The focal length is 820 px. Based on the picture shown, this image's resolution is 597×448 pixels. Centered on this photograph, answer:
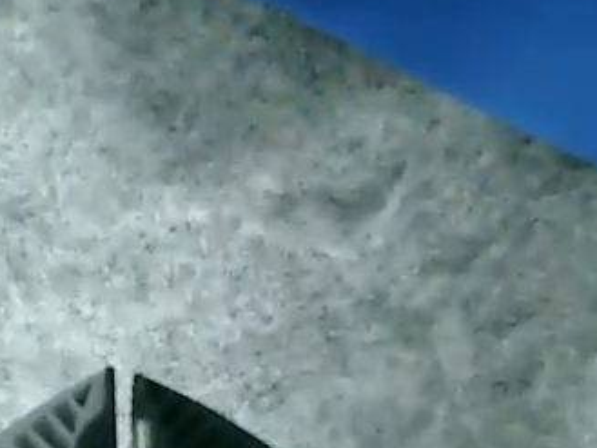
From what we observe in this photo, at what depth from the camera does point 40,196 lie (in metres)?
0.136

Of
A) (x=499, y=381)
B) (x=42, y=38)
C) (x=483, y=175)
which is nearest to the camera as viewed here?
(x=42, y=38)

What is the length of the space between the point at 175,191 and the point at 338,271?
36 mm

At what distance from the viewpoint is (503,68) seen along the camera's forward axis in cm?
13.9

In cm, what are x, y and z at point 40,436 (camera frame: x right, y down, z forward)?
(-3.6, 2.9, 10.9)

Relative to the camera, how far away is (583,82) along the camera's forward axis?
0.471 ft

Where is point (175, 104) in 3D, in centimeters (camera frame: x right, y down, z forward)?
(-2.0, -1.9, 13.1)

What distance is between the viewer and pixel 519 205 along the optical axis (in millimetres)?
155

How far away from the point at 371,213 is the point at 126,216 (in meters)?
0.044

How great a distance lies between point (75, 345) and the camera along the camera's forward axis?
0.155m

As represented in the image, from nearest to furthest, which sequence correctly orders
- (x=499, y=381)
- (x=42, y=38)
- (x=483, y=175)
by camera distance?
(x=42, y=38), (x=483, y=175), (x=499, y=381)

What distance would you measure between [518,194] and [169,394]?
0.072 metres

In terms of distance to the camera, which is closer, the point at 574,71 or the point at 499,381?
the point at 574,71

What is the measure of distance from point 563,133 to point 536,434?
78mm

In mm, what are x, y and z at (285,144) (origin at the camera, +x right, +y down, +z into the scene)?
(-2, -13, 139)

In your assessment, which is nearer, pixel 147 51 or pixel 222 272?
pixel 147 51

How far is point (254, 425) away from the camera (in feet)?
0.573

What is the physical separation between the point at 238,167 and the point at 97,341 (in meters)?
0.046

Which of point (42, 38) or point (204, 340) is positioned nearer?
point (42, 38)

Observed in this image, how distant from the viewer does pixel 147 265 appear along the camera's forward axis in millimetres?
148

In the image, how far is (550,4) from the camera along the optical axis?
135 mm

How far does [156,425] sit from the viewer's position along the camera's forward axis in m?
0.118
